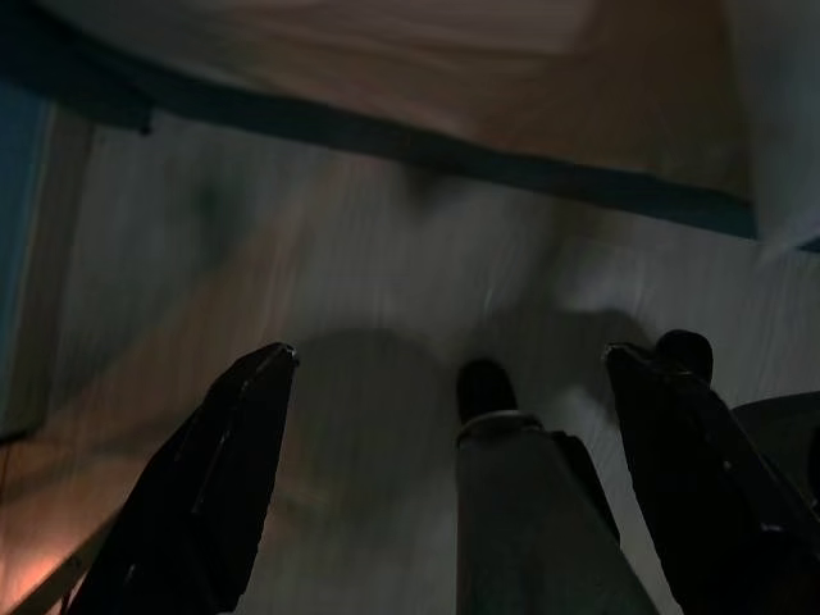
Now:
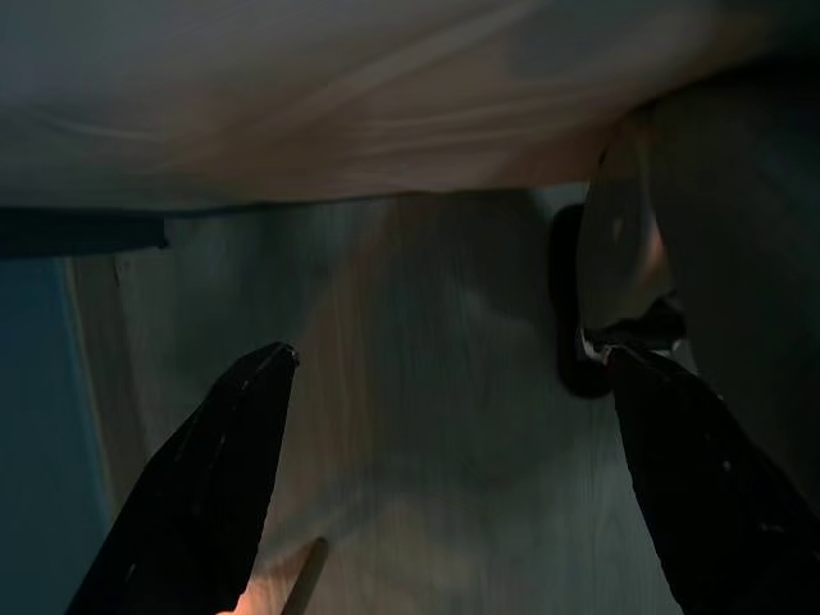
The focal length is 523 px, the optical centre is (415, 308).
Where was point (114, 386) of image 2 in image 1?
[53, 243]
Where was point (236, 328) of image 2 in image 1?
[187, 228]
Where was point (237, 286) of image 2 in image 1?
[201, 192]
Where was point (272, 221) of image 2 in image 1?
[252, 145]
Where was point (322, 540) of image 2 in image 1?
hidden
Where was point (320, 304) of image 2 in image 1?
[272, 230]
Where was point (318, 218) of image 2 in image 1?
[294, 156]
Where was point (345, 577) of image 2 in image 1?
hidden
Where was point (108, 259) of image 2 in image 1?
[87, 128]
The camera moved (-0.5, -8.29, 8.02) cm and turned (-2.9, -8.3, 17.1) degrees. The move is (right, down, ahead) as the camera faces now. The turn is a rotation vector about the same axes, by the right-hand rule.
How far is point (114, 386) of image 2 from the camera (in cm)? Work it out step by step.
Match in image 1: (53, 243)
Lens distortion: small
Without the rotation = (53, 243) rotated by (2.9, 8.3, -17.1) degrees = (148, 313)
Parallax in y = 313 - 386 = -73 px
Pixels from centre = 313 - 308 = 5 px
Depth = (focal length * move down - pixels from centre * move ahead) / parallax = (523 * (-8.29) - 5 * 8.02) / (-73) = (-4335.67 - 40.1) / (-73) = -4375.77 / (-73) = 59.9 cm
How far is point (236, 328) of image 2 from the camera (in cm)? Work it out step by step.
Match in image 1: (187, 228)
Lens distortion: small
Without the rotation = (187, 228) rotated by (2.9, 8.3, -17.1) degrees = (254, 263)
Parallax in y = 263 - 328 = -65 px
Pixels from centre = 263 - 308 = -45 px
Depth = (focal length * move down - pixels from centre * move ahead) / parallax = (523 * (-8.29) - (-45) * 8.02) / (-65) = (-4335.67 - (-360.9)) / (-65) = -3974.77 / (-65) = 61.2 cm
